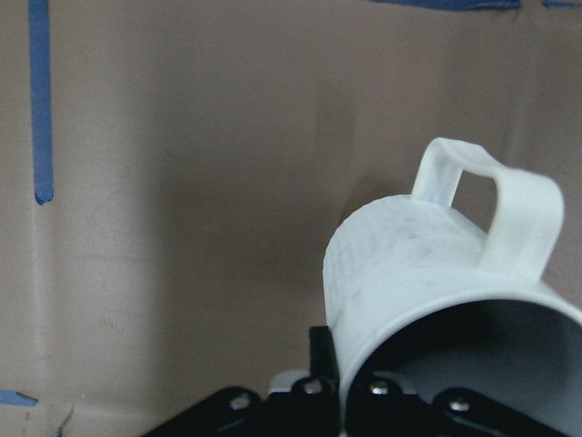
what is distance of point (49,214) to the camera
I need it in millimeters. No need to be exact. Leave out the unit.
219
Quick one: depth of point (28,179)? I need it in millimeters. No need to be exact. Leave out the unit.
215
Point (49,214) is how far from point (28,179)? I need it in millimeters. No need to be exact. Leave out the unit.
20
Depth to point (296,293), please. I need it in millimeters. No need to be exact. Leave out the unit.
228
Which is at a greater distance from the camera, point (270,421) or point (566,19)?
point (566,19)
